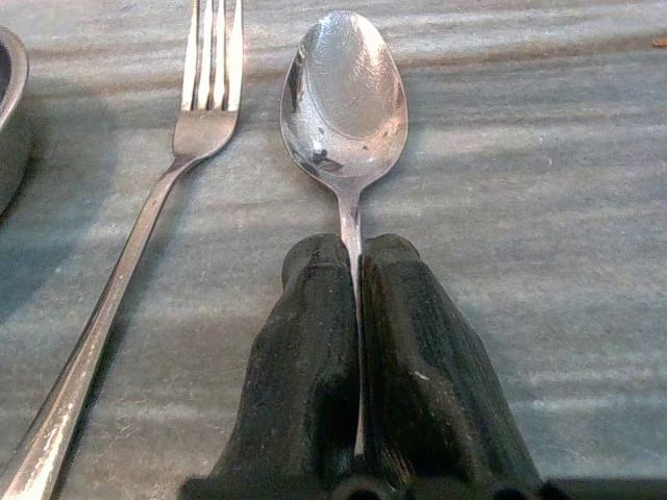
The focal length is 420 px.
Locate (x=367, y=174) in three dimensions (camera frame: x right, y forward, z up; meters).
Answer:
(0.010, 0.125, 0.020)

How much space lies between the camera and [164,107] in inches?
6.30

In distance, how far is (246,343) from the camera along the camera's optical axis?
0.098m

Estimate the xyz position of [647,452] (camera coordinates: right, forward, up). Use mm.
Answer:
(57, 77, -38)

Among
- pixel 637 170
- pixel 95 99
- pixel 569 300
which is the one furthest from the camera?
pixel 95 99

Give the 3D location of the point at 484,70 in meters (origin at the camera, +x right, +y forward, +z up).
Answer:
(0.054, 0.153, 0.063)

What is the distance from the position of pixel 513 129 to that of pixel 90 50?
0.619 ft

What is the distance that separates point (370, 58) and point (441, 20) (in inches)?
2.59

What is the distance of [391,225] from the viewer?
0.114m

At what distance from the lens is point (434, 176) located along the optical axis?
12.3 centimetres

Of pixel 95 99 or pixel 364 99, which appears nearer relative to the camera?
pixel 364 99

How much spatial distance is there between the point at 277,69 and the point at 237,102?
28 millimetres

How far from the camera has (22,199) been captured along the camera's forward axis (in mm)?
137

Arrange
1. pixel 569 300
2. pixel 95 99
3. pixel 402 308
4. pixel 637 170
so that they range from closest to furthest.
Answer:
pixel 402 308 → pixel 569 300 → pixel 637 170 → pixel 95 99

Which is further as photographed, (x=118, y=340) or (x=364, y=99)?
(x=364, y=99)

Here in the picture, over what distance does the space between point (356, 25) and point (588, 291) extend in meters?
0.102

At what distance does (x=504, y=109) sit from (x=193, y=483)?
5.31 inches

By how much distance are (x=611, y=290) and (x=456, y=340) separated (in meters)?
0.050

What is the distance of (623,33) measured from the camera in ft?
0.518

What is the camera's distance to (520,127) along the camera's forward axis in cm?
13.2

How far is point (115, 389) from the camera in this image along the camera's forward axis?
0.313 feet

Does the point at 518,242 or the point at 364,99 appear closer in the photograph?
the point at 518,242

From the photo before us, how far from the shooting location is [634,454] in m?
0.077
